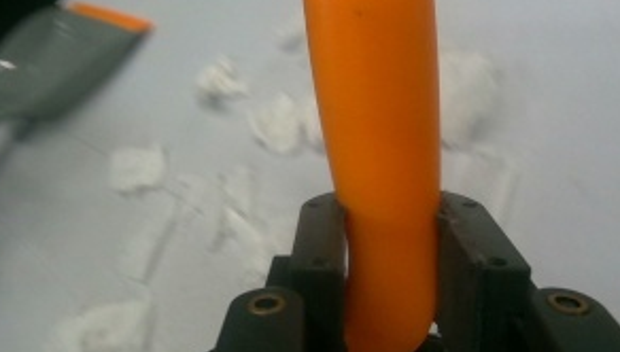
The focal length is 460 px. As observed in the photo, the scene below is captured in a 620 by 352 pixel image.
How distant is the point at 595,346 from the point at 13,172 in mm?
529

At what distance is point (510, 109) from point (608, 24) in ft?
0.203

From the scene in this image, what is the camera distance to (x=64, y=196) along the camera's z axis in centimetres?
40.9

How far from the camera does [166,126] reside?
1.250 feet

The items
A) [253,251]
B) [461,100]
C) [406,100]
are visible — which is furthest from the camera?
[253,251]

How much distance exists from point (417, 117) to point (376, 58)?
14 millimetres

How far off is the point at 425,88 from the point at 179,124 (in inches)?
12.23

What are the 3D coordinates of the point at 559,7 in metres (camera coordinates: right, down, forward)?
(0.131, -0.088, 0.236)

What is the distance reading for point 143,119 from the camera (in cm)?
40.3

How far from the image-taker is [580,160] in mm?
192

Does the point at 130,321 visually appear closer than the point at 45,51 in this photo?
Yes

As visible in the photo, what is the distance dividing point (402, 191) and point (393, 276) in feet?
0.061

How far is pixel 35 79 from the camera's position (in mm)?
536

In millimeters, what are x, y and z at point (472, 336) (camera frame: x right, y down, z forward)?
(28, 27, 75)

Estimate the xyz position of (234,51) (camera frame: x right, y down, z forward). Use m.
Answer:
(-0.059, -0.098, 0.380)

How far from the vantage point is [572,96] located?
0.208m

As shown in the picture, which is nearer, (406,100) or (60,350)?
(406,100)

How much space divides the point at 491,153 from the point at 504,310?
0.157 meters

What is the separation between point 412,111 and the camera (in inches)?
3.45

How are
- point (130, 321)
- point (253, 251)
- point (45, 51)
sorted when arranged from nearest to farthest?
point (253, 251), point (130, 321), point (45, 51)

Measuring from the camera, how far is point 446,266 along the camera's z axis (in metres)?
0.090

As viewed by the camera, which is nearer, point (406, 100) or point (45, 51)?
point (406, 100)

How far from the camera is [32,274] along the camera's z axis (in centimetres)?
37.7
